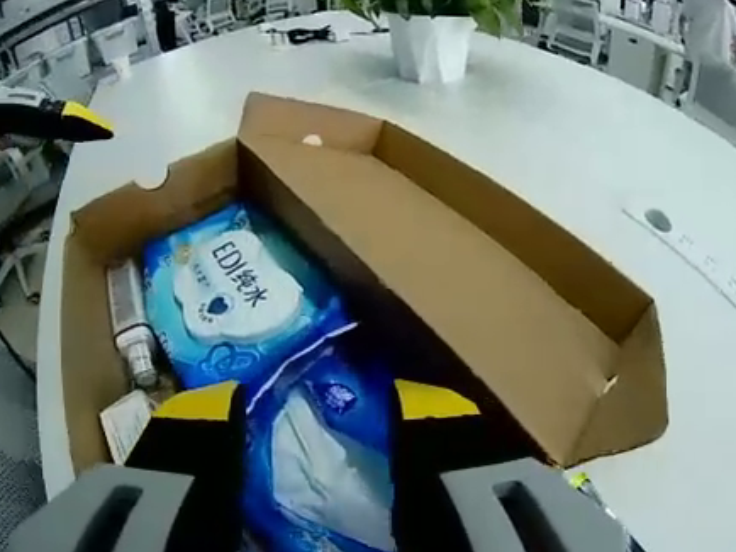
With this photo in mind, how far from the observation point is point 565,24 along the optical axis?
2163 mm

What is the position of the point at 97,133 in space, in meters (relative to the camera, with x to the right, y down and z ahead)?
(-0.205, -0.105, 0.200)

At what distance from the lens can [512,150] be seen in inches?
15.76

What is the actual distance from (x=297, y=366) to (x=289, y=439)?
0.122 ft

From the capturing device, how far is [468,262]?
0.217 metres

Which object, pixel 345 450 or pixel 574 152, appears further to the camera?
pixel 574 152

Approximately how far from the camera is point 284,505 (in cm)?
12.5

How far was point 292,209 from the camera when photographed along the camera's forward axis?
213mm

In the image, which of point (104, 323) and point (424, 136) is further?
point (424, 136)

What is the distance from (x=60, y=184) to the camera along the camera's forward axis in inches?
64.28

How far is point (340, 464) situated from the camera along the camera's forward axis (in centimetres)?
14.5

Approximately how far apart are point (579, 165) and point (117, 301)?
1.644 ft

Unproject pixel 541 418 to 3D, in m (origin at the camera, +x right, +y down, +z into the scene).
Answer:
(0.066, 0.054, 0.116)

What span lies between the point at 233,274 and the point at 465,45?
56.8cm

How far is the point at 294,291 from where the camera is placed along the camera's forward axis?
8.25 inches

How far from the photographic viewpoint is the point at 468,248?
0.237 m

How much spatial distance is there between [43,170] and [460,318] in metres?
2.662

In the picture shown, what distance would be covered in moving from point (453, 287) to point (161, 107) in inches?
28.03

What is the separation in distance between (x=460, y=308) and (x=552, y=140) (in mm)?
386

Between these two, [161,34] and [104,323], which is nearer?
[104,323]

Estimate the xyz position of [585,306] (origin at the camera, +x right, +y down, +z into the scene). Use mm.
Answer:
(157, 26, 223)

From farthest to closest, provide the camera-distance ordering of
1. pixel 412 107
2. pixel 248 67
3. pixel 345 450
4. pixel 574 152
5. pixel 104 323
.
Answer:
pixel 248 67, pixel 412 107, pixel 574 152, pixel 104 323, pixel 345 450

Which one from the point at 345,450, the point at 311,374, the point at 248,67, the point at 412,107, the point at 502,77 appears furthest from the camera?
the point at 248,67
